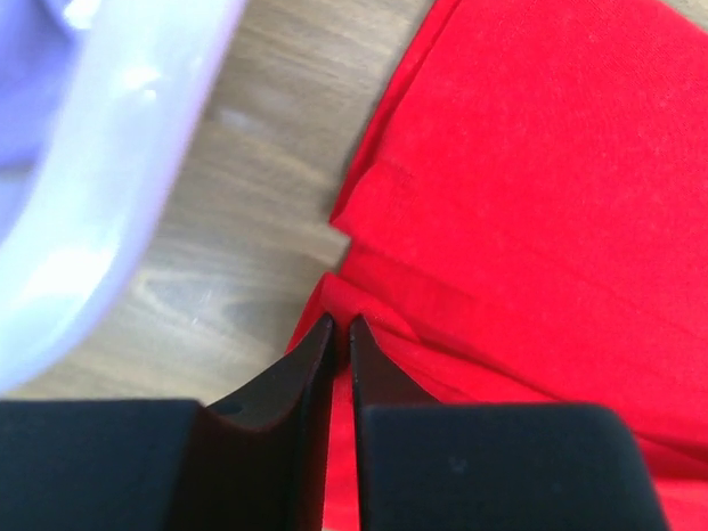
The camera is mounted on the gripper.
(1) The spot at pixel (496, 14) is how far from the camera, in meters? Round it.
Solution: 0.15 m from the camera.
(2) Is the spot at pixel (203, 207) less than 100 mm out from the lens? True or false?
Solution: False.
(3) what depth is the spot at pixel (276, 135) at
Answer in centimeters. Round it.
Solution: 15 cm.
